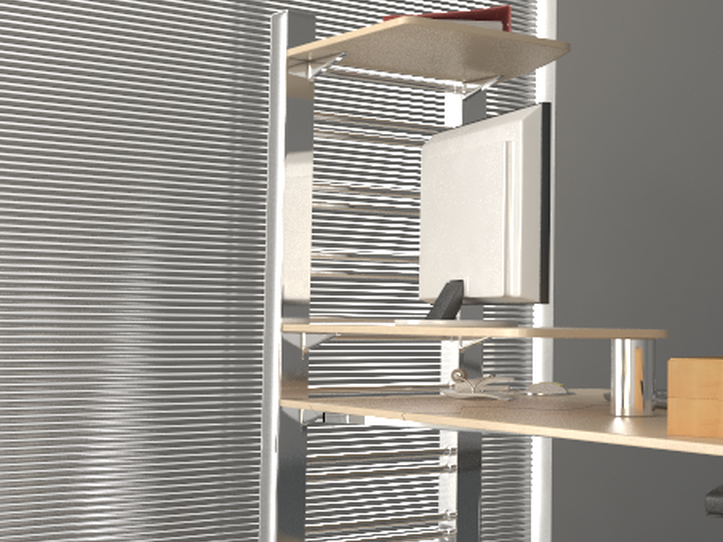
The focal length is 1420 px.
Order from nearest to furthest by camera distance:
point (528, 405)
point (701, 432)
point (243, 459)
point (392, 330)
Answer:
point (701, 432) → point (392, 330) → point (528, 405) → point (243, 459)

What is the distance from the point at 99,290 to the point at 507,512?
1529mm

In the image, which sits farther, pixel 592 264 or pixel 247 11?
pixel 592 264

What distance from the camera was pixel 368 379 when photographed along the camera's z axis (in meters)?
4.26

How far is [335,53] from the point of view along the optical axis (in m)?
2.99

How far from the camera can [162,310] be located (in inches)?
154

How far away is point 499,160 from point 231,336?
5.07ft

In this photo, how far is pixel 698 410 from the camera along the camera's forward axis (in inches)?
82.3

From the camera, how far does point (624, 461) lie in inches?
185

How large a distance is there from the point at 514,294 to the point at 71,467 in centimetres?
161

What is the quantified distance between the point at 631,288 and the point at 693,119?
2.22ft

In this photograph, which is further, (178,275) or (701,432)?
(178,275)

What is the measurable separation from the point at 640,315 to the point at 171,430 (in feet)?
5.58

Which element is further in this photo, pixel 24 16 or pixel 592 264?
pixel 592 264

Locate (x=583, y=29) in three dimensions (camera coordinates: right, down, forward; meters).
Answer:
(0.73, -0.80, 4.65)

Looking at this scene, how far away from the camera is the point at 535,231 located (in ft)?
8.51

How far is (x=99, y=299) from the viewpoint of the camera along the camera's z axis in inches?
150

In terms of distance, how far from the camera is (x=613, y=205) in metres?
4.70

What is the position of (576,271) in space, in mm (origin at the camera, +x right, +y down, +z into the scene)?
(705, 1, 4610)

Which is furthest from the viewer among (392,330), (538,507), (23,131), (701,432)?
(538,507)

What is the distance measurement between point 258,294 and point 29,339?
661 mm

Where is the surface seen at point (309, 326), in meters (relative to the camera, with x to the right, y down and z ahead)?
(-0.10, 0.11, 2.93)

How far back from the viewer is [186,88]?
3.97m
